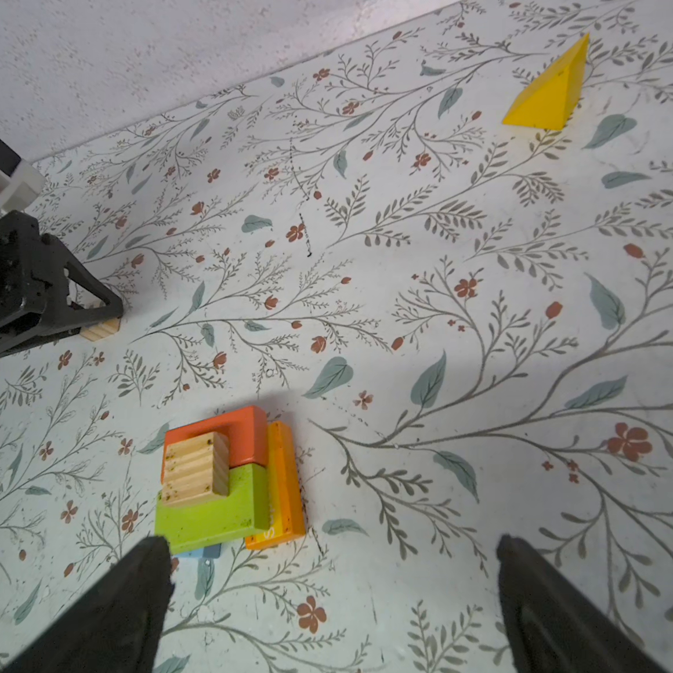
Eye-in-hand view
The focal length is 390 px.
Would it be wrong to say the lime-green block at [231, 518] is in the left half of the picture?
no
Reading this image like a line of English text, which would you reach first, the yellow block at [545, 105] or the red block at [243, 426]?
the red block
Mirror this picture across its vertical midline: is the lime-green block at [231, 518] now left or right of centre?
right
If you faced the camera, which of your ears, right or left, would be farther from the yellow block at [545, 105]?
right
